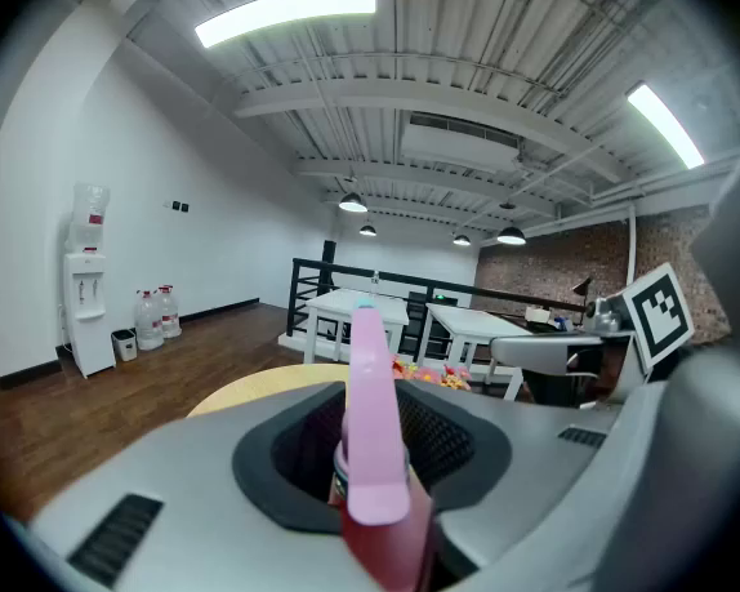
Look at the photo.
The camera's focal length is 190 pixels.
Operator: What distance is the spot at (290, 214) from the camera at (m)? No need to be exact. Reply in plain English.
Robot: The z-distance from the camera to the spot at (290, 214) is 3.9 m.
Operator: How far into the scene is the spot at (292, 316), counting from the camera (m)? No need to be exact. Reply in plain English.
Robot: In camera coordinates, the spot at (292, 316) has a depth of 2.3 m.
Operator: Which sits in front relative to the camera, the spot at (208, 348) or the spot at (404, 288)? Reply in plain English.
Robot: Of the two, the spot at (208, 348) and the spot at (404, 288), the one nearest the camera is the spot at (208, 348).
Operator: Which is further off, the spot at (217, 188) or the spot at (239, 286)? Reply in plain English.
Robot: In this photo, of the spot at (217, 188) and the spot at (239, 286), the more distant one is the spot at (239, 286).
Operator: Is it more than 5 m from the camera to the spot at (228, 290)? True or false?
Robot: False
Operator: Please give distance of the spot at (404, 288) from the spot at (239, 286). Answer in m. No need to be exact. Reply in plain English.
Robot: The spot at (404, 288) and the spot at (239, 286) are 4.7 m apart.
